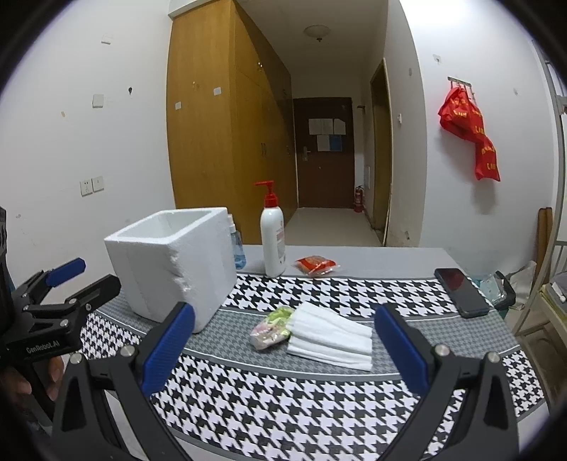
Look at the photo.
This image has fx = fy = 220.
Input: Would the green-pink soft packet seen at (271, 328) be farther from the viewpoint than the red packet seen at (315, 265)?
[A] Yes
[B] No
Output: [B] No
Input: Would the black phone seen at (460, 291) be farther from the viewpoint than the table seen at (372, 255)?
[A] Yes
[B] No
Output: [B] No
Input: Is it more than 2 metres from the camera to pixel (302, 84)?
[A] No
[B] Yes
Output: [B] Yes
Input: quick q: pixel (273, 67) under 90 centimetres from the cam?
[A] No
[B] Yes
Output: [A] No
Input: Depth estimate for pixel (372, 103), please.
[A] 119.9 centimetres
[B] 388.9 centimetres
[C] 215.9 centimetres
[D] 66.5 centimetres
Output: [C] 215.9 centimetres
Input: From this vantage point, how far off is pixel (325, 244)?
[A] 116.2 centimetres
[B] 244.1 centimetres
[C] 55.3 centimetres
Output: [B] 244.1 centimetres
